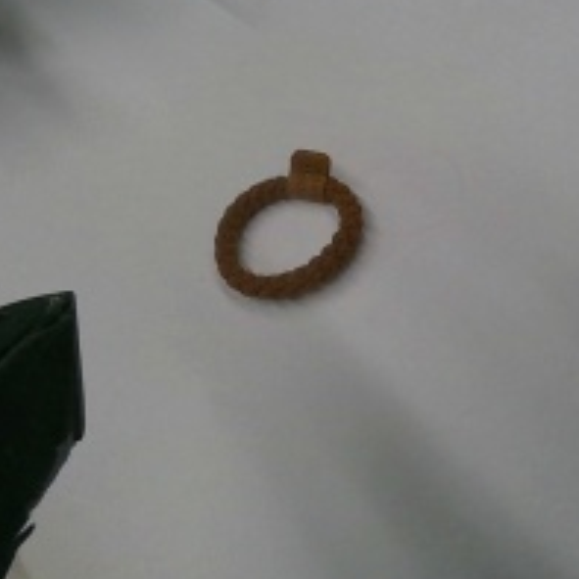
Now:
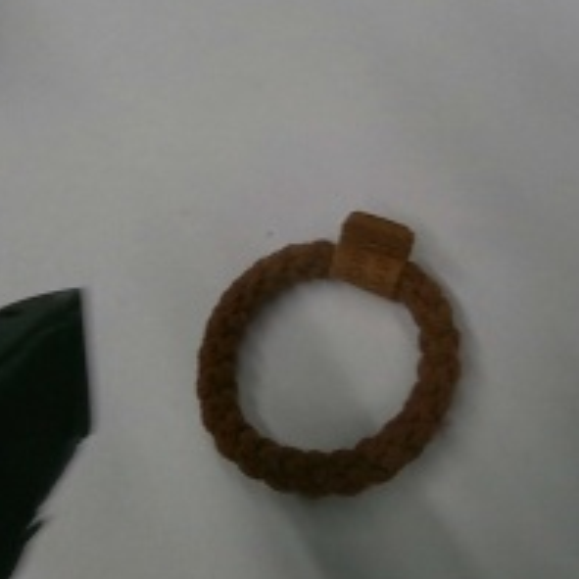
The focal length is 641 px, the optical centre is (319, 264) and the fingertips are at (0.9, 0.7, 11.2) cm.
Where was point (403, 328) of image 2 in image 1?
[332, 217]
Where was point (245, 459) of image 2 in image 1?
[244, 282]
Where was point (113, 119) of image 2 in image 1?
[149, 140]
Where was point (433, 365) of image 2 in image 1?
[347, 228]
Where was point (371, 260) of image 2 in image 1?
[308, 177]
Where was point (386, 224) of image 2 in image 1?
[313, 154]
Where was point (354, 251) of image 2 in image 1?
[297, 174]
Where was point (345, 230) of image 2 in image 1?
[292, 163]
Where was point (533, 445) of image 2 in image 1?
[405, 257]
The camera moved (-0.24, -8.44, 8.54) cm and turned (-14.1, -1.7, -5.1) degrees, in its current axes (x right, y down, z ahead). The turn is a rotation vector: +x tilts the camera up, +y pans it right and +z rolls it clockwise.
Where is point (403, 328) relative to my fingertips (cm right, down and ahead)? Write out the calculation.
Match in image 1: (332, 217)
Lens distortion: small
Corrected for the turn = (332, 217) rotated by (14.1, 1.7, 5.1) degrees = (364, 54)
Disparity in y = 54 - 328 = -274 px
Pixels from centre = 54 - 264 = -210 px
Depth = (focal length * move down - pixels from centre * move ahead) / disparity = (641 * (-8.44) - (-210) * 8.54) / (-274) = (-5410.04 - (-1793.4)) / (-274) = -3616.64 / (-274) = 13.2 cm
Right of the camera = (x - centre x) * depth / focal length = (403 - 319) * 13.2 / 641 = 1.7 cm
Down from the camera = (y - centre y) * depth / focal length = (328 - 264) * 13.2 / 641 = 1.3 cm
Offset = (right, down, depth) - fingertips = (1.7, 1.3, 13.2) - (0.9, 0.7, 11.2) = (0.8, 0.6, 2.0) cm
If I closed now, would that point be between the fingertips? no
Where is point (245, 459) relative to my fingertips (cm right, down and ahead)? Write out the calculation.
Match in image 1: (244, 282)
Lens distortion: small
Corrected for the turn = (244, 282) rotated by (14.1, 1.7, 5.1) degrees = (267, 116)
Disparity in y = 116 - 459 = -343 px
Pixels from centre = 116 - 264 = -148 px
Depth = (focal length * move down - pixels from centre * move ahead) / disparity = (641 * (-8.44) - (-148) * 8.54) / (-343) = (-5410.04 - (-1263.92)) / (-343) = -4146.12 / (-343) = 12.1 cm
Right of the camera = (x - centre x) * depth / focal length = (245 - 319) * 12.1 / 641 = -1.4 cm
Down from the camera = (y - centre y) * depth / focal length = (459 - 264) * 12.1 / 641 = 3.7 cm
Offset = (right, down, depth) - fingertips = (-1.4, 3.7, 12.1) - (0.9, 0.7, 11.2) = (-2.3, 3.0, 0.9) cm
If I closed now, would that point be between the fingertips? no
